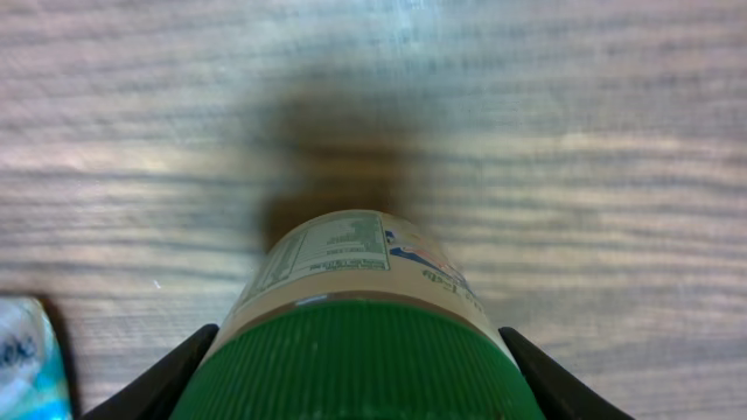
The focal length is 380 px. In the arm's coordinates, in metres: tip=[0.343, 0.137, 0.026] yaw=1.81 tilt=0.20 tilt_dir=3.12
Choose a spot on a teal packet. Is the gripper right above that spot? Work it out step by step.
Teal packet: pixel (35, 396)
Spot straight below the gripper: (364, 288)
Gap right in the picture: about -0.101 m
Gap up in the picture: about -0.028 m
Picture right, in the arm's axes = (cos(yaw), sin(yaw)) = (cos(1.81), sin(1.81)) = (-0.237, 0.972)
Picture up, in the arm's axes = (-sin(yaw), cos(yaw)) = (-0.972, -0.237)
Move = gap right * picture right + gap up * picture up = -0.101 * (-0.237, 0.972) + (-0.028) * (-0.972, -0.237) = (0.051, -0.092) m
Goal = tip + move = (0.343, 0.137) + (0.051, -0.092) = (0.394, 0.045) m
Length of the move = sqrt(0.051^2 + (-0.092)^2) = 0.105 m
Lined up (within 0.02 m)? 0.105 >= 0.02, so no
